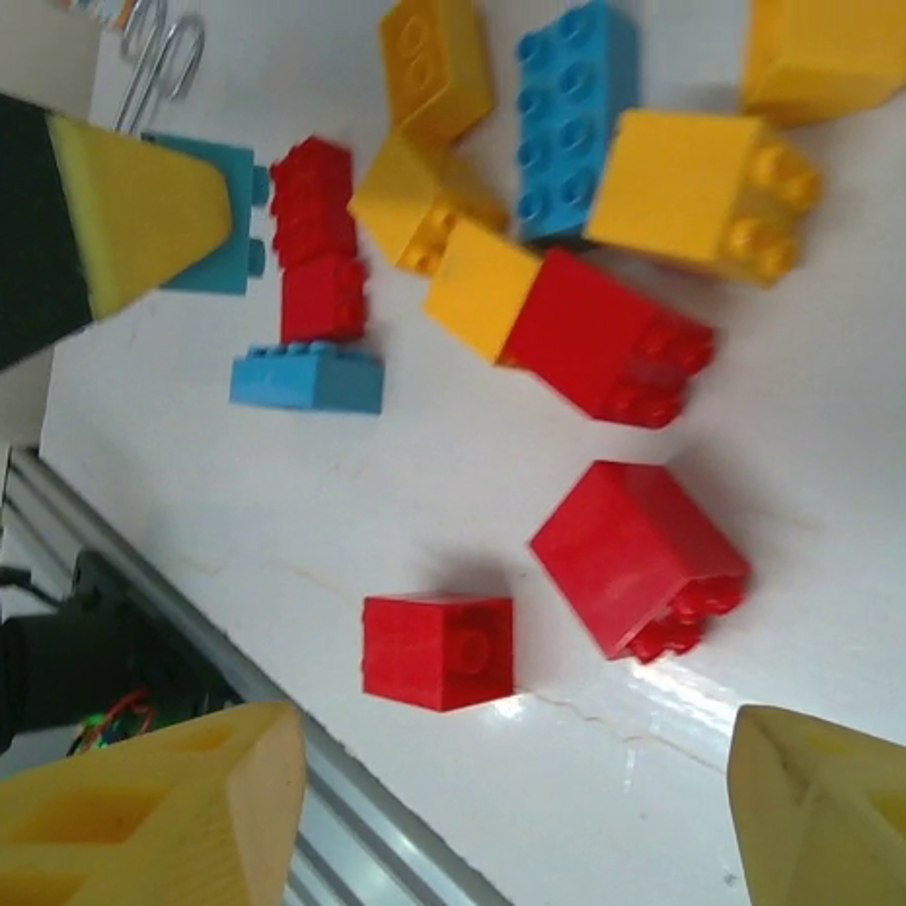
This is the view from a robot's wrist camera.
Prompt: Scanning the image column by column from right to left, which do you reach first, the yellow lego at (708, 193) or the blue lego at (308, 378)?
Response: the yellow lego

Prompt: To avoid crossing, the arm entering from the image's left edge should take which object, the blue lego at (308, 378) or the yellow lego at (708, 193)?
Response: the blue lego

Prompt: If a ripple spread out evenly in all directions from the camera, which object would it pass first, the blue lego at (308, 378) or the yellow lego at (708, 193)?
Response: the yellow lego

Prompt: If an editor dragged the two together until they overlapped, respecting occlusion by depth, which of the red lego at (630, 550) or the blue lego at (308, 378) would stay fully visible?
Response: the red lego

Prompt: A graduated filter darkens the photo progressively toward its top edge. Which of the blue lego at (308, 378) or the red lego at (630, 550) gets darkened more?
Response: the blue lego

